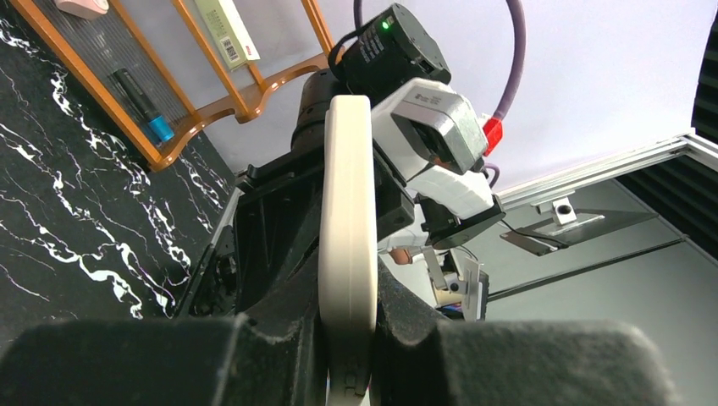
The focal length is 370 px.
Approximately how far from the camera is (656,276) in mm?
2821

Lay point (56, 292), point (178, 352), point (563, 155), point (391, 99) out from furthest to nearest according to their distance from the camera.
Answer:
point (563, 155) > point (56, 292) > point (391, 99) > point (178, 352)

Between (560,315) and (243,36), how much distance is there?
317.9 cm

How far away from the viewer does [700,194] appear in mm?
2912

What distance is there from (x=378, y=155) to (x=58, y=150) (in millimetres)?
370

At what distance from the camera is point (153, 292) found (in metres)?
0.446

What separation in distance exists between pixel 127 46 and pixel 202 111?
13.7 centimetres

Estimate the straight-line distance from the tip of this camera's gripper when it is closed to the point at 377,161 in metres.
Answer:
0.085

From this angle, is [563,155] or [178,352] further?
[563,155]

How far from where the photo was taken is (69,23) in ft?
1.448

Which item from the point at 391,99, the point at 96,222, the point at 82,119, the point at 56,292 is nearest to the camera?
the point at 391,99

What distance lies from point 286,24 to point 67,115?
0.372 m

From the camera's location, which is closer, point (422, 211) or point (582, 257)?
point (422, 211)

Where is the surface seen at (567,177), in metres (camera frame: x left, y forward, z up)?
(-0.488, 0.823, 0.067)

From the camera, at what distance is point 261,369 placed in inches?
1.44

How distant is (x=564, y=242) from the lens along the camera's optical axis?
0.767m

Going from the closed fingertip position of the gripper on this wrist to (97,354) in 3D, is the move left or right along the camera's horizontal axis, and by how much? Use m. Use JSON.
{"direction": "left", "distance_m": 0.020}

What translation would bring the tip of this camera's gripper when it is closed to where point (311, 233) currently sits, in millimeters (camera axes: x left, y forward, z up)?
(21, 60, 3)

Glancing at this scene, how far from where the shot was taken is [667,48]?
68.0 centimetres

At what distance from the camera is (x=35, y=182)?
35.1cm

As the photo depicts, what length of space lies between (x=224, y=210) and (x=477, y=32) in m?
0.561

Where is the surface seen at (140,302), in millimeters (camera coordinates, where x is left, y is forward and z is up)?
(246, 420, -111)

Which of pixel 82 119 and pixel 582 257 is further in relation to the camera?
pixel 582 257

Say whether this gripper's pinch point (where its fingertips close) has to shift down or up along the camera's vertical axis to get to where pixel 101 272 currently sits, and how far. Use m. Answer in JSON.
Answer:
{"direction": "down", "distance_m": 0.053}

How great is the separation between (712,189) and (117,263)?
13.007 feet

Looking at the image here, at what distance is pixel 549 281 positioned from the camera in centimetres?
306.6

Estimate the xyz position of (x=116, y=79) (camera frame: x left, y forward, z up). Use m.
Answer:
(0.315, 0.483, 0.170)
